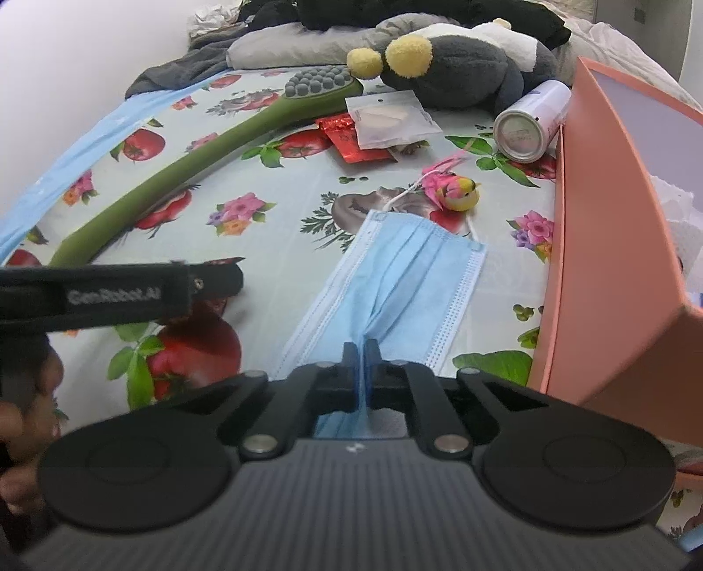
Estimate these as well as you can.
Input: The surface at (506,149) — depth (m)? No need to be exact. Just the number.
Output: 0.30
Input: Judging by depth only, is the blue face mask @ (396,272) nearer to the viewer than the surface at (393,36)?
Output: yes
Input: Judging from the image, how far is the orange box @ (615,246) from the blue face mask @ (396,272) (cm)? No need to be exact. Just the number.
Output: 14
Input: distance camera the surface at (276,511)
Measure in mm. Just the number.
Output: 39
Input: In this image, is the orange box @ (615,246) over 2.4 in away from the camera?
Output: yes
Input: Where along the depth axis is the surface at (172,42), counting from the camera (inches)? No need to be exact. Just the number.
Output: 49
